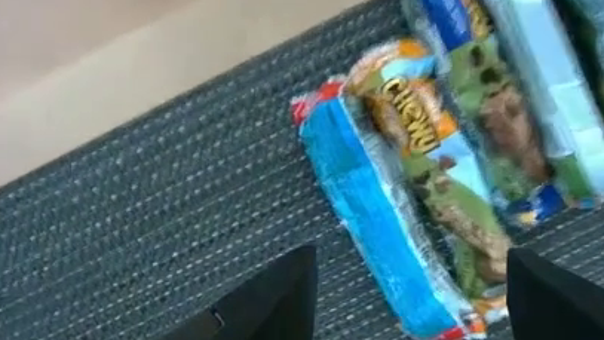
In this photo, of the spot at pixel (563, 330) and the spot at pixel (209, 217), the more distant one is the spot at pixel (209, 217).
Between the spot at pixel (453, 174) and the spot at pixel (208, 282), the one lying at greater depth is the spot at pixel (208, 282).
The vector from the spot at pixel (493, 184) to the spot at pixel (563, 330) has a length of 131 mm.
The spot at pixel (466, 24) is at a depth of 184 mm.
